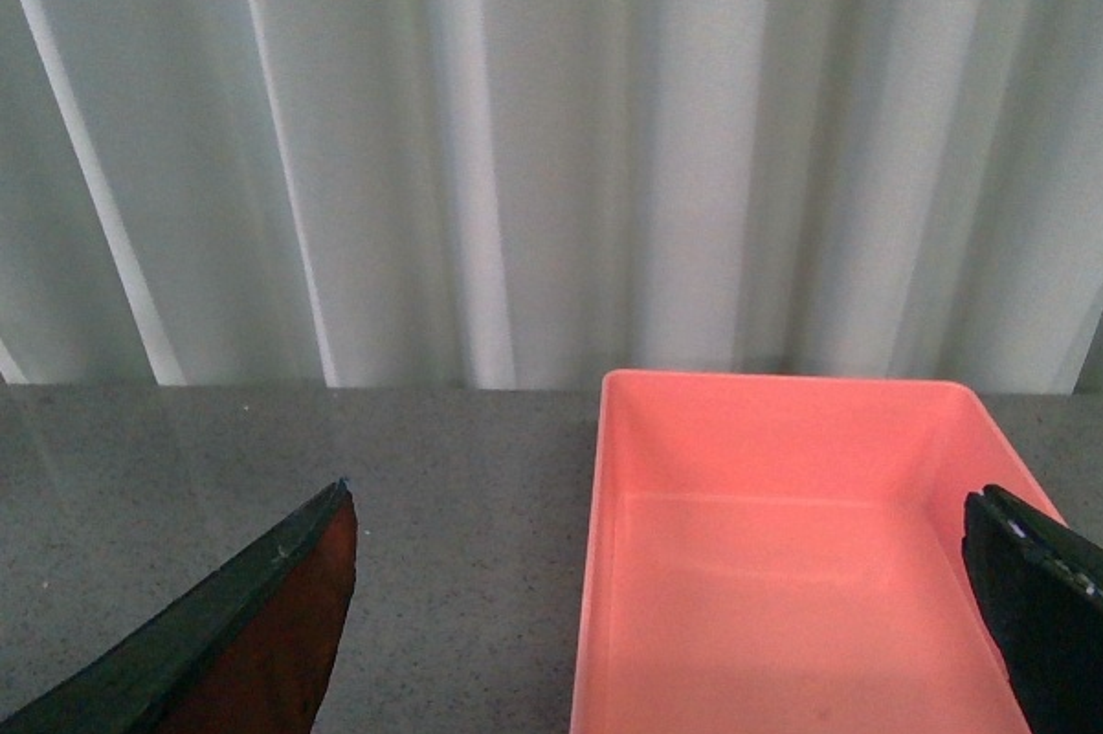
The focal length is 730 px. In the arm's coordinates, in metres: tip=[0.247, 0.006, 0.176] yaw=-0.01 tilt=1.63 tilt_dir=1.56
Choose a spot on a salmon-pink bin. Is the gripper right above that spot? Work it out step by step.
Salmon-pink bin: at (790, 610)
Spot straight below the gripper: below the image
Error right in the image ≈ 0.112 m
Error up in the image ≈ 0.252 m
Image right, in the arm's axes = (cos(yaw), sin(yaw)) = (cos(-0.01), sin(-0.01)) = (1.000, -0.010)
Image up, in the arm's axes = (-sin(yaw), cos(yaw)) = (0.010, 1.000)
Move = error right × image right + error up × image up = 0.112 × (1.000, -0.010) + 0.252 × (0.010, 1.000) = (0.115, 0.251) m
Target = tip + move = (0.247, 0.006) + (0.115, 0.251) = (0.362, 0.257) m
Distance to move = √(0.115² + 0.251²) = 0.276 m
Lined up (within 0.02 m)? 0.276 ≥ 0.02, so no
